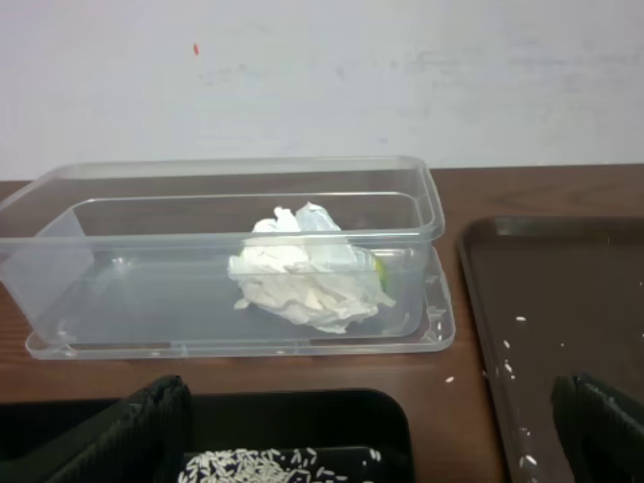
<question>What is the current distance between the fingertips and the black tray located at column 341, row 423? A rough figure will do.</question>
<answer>7 in</answer>
